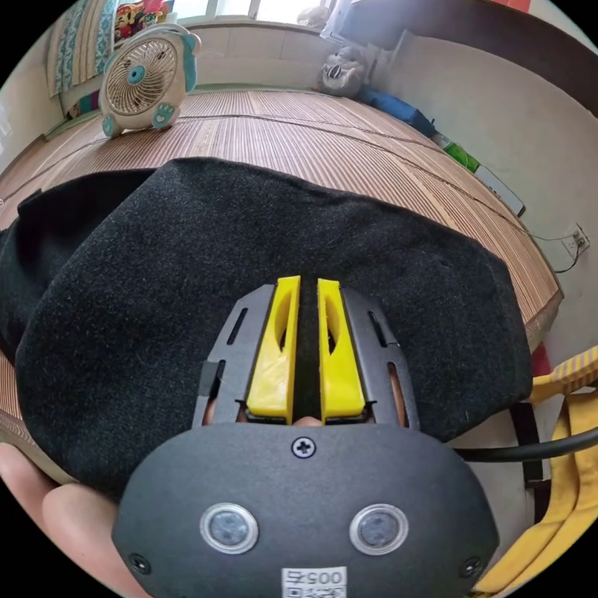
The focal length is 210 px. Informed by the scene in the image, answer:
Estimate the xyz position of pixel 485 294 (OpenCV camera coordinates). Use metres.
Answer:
(0.256, -0.003, 0.215)

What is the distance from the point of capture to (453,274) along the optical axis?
0.224 meters

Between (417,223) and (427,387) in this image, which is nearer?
(427,387)

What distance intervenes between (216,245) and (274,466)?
192 millimetres

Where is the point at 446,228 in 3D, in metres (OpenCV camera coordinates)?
(0.216, -0.102, 0.246)

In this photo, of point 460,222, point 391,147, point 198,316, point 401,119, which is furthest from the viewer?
point 401,119

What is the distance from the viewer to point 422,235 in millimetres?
239

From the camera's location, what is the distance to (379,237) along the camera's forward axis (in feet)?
0.730

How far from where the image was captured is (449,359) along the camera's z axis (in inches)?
6.77

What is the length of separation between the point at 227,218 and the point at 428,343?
0.801 ft

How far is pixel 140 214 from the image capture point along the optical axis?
0.646 ft

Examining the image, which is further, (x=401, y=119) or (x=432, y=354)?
(x=401, y=119)

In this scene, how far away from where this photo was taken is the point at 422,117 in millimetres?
751

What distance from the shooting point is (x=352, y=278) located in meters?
0.194

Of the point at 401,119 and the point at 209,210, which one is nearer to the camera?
the point at 209,210

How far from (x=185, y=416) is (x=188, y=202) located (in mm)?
221

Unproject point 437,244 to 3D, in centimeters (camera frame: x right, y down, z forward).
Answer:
(19.0, -7.3, 24.0)

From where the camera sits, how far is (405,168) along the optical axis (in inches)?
15.99

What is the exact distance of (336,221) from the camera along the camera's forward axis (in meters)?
0.223

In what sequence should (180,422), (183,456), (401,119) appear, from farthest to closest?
(401,119) → (180,422) → (183,456)

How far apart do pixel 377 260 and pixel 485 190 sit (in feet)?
2.525

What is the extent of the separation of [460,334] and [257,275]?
0.224m

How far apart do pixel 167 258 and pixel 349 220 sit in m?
0.201
